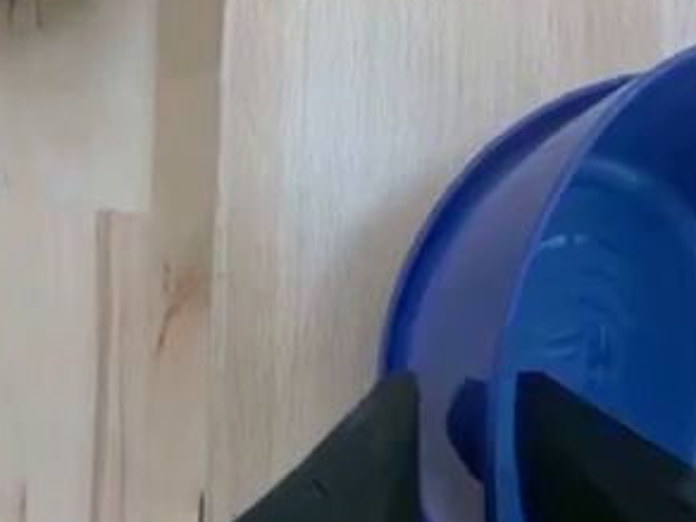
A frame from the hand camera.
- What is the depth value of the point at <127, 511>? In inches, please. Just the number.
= 12.1
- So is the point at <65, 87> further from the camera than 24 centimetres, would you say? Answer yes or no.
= Yes.
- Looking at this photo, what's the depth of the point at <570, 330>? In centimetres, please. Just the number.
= 14.5
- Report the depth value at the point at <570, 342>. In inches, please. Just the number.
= 5.7
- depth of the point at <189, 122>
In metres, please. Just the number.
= 0.315
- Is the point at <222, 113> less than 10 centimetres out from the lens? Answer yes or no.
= No.
